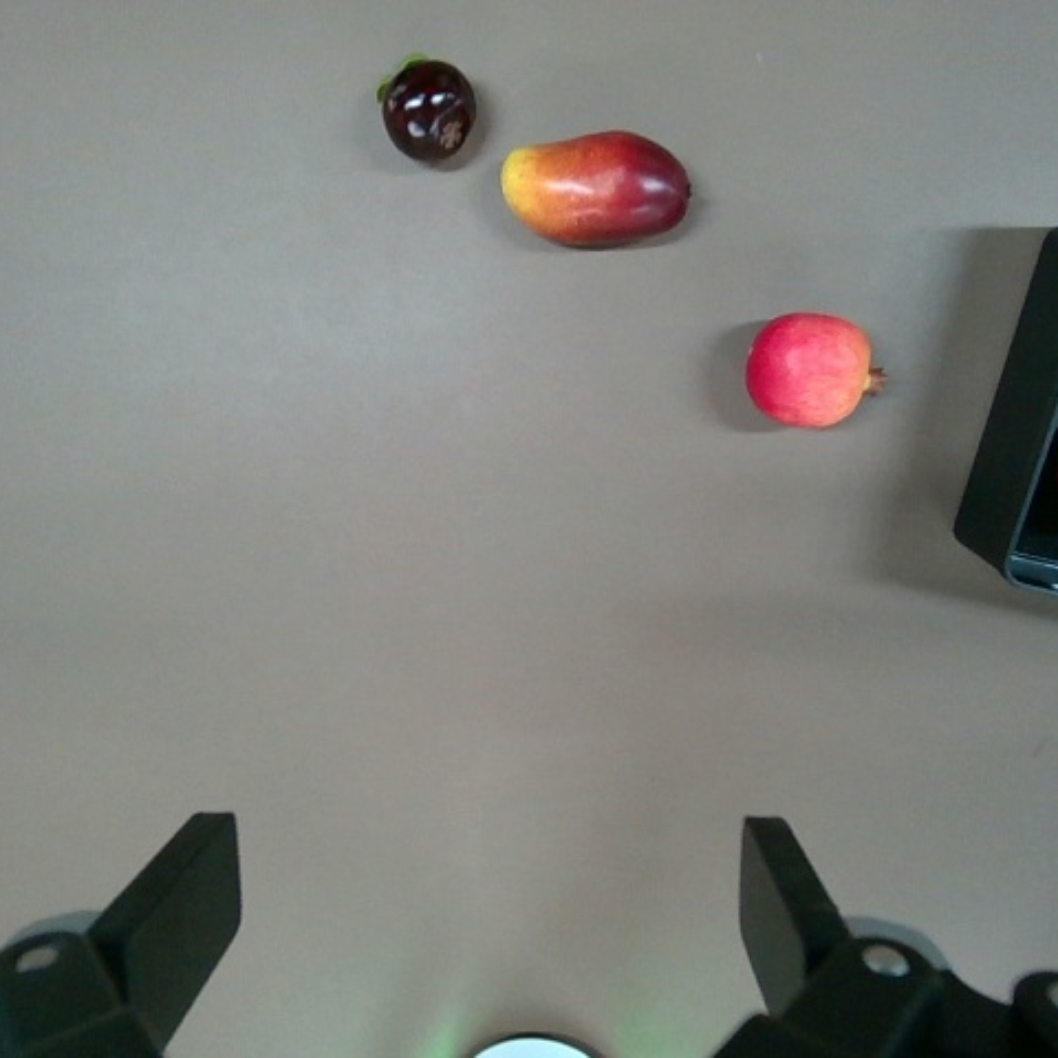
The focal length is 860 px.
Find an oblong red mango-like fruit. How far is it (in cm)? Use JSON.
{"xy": [594, 190], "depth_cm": 53.2}
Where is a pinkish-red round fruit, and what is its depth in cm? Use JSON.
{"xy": [810, 369], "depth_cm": 52.9}
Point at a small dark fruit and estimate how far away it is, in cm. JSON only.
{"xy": [430, 111], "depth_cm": 53.8}
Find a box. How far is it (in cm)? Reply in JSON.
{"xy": [1030, 397], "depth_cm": 53.7}
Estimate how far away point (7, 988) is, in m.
0.099
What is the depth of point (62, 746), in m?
0.688
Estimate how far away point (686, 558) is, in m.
0.628
